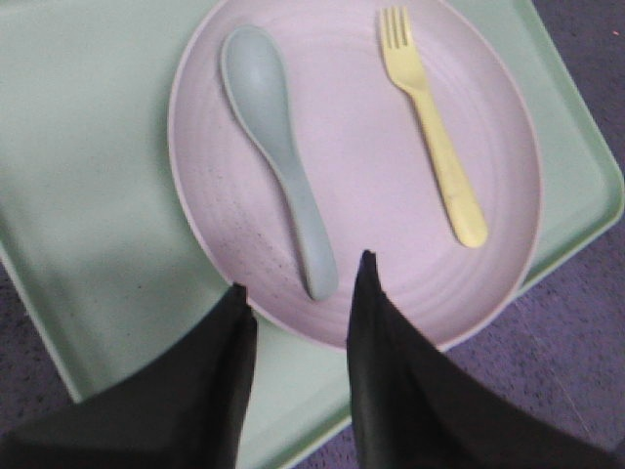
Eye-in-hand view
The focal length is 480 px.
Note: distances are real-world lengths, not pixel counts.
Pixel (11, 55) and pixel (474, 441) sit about 24.7 centimetres from each other.
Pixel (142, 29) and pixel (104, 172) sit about 7.9 centimetres from each other.
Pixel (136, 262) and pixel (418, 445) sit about 17.9 centimetres from each other.
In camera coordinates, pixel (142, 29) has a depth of 24.8 centimetres.
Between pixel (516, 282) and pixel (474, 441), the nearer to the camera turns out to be pixel (474, 441).
